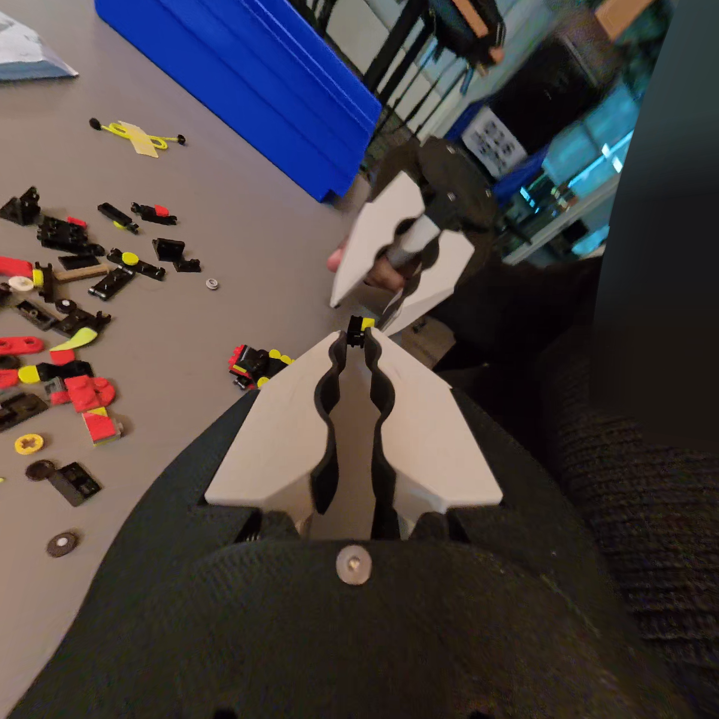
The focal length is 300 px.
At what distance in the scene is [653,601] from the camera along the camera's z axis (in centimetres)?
12.6

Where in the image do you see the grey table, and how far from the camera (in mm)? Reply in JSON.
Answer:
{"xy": [241, 202], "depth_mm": 290}

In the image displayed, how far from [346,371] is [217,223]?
0.167 metres

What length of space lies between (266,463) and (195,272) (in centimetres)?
19.4

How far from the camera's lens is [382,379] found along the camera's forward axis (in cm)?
10.1

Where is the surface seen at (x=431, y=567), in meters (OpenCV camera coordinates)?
(0.012, 0.034, 0.050)

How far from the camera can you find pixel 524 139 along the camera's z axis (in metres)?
0.186

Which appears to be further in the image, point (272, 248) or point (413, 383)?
point (272, 248)

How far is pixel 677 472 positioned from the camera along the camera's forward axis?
14.3 cm

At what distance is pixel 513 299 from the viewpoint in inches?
13.56

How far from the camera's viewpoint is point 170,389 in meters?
0.166

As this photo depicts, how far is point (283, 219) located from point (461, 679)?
354 millimetres

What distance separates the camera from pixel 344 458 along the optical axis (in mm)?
218

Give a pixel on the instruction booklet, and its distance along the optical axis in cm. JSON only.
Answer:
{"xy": [27, 58], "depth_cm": 20.2}

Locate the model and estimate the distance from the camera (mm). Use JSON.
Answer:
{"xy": [258, 364], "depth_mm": 183}

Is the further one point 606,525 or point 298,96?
point 298,96

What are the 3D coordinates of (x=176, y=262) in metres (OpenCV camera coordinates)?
(-0.126, -0.066, 0.207)

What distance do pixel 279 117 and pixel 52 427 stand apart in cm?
36.0

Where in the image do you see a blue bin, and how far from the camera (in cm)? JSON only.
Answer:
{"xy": [249, 78], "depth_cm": 30.8}

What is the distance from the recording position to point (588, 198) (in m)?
3.401

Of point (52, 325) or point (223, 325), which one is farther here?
point (223, 325)
